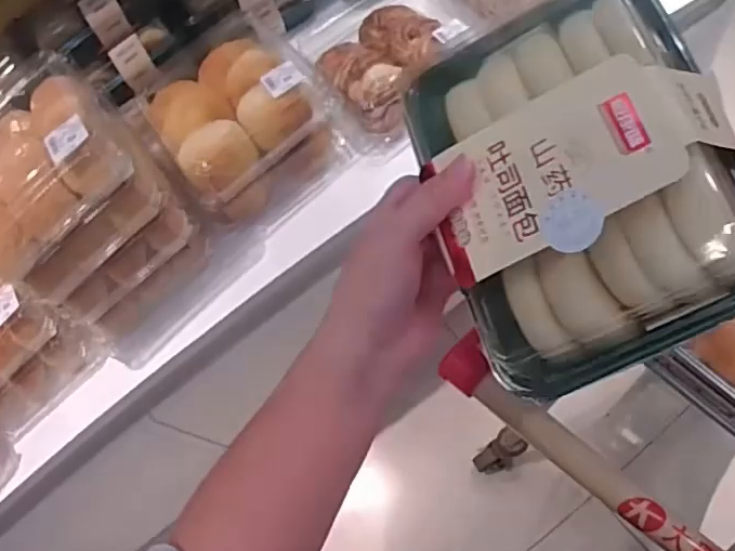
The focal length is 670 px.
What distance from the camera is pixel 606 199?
278 mm

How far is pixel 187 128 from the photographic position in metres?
0.80

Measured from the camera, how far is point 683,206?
275 millimetres

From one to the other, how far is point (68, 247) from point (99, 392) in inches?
9.31

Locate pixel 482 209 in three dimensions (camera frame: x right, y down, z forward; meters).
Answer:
(0.055, -0.032, 0.314)

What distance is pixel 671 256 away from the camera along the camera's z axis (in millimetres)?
282

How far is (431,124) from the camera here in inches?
15.25

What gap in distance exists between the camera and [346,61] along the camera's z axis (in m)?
0.88

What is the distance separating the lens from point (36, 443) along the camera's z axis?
82.8cm

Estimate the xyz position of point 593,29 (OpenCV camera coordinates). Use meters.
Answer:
(0.113, -0.129, 0.314)

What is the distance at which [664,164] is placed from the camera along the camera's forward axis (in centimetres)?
26.4

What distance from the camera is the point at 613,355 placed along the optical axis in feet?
1.03

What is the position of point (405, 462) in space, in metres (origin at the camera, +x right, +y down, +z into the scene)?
(0.068, 0.383, 1.337)
